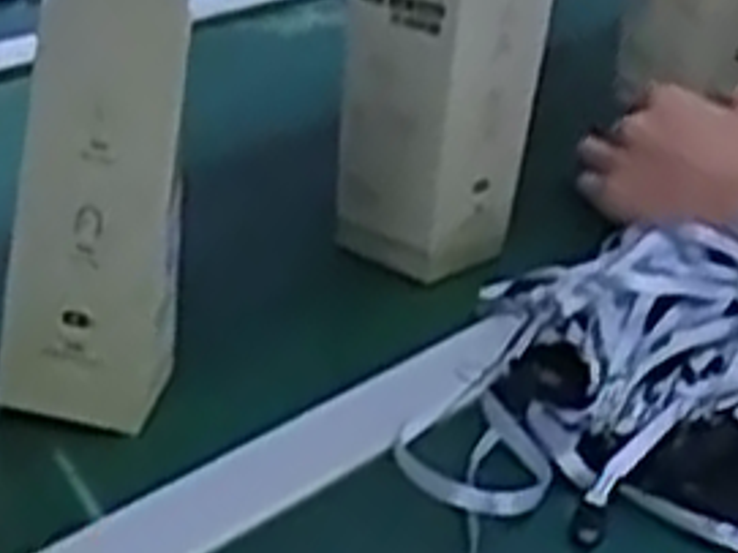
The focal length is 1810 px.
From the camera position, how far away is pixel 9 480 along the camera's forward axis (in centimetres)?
83.5

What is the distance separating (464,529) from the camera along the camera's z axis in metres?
0.657

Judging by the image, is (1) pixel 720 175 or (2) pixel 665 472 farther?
(1) pixel 720 175

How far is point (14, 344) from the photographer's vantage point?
2.314 feet

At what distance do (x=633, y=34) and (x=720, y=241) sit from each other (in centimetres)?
31.9

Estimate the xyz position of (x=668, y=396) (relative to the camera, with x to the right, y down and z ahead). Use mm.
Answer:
(119, 48, 731)

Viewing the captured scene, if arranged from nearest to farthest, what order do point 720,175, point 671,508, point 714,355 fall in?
1. point 671,508
2. point 714,355
3. point 720,175

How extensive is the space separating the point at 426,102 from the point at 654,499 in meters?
0.237

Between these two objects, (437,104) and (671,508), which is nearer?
(671,508)

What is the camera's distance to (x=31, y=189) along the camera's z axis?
27.01 inches

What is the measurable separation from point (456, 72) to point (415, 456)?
8.62 inches

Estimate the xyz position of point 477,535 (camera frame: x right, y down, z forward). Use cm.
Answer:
(3.9, 9.3, 65.3)

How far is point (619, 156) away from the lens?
96.5 cm

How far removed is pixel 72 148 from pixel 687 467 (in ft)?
0.868

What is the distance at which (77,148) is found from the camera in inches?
26.54

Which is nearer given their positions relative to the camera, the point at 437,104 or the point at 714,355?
the point at 714,355

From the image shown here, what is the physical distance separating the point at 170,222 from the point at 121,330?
48 mm

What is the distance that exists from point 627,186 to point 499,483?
1.067 feet

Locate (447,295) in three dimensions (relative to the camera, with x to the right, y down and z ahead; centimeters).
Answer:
(3.7, 0.9, 86.1)

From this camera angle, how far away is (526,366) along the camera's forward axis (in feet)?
2.547

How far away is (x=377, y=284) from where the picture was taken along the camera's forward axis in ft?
2.915

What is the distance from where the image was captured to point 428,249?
87.5 cm

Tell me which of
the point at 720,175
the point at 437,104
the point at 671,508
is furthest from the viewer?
the point at 720,175
